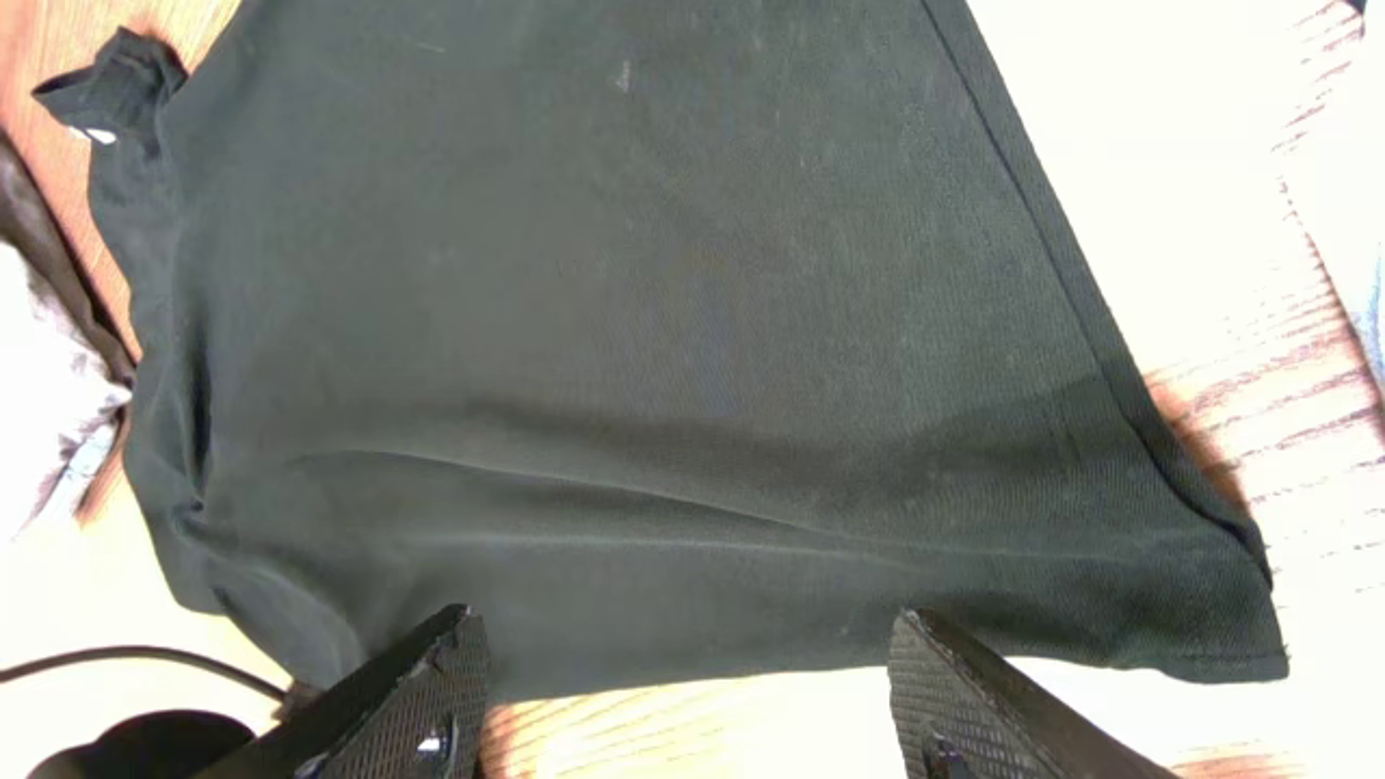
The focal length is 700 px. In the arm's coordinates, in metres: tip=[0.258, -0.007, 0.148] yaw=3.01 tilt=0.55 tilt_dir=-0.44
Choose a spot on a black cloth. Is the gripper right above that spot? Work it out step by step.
Black cloth: at (637, 366)
Going straight down, the gripper lands at: (933, 384)
Offset right in the picture ~ -0.117 m
Offset up in the picture ~ -0.009 m (measured in the arm's xy plane; from this camera angle, the point appears above the landing spot)
Picture right, in the arm's axes = (cos(yaw), sin(yaw)) = (cos(3.01), sin(3.01)) = (-0.991, 0.131)
Picture up, in the arm's axes = (-sin(yaw), cos(yaw)) = (-0.131, -0.991)
Move = offset right * picture right + offset up * picture up = -0.117 * (-0.991, 0.131) + (-0.009) * (-0.131, -0.991) = (0.117, -0.006) m
New position = tip + move = (0.258, -0.007) + (0.117, -0.006) = (0.375, -0.013) m
Distance to move = sqrt(0.117**2 + (-0.006)**2) = 0.117 m
Lined up (within 0.02 m)? 0.117 >= 0.02, so no
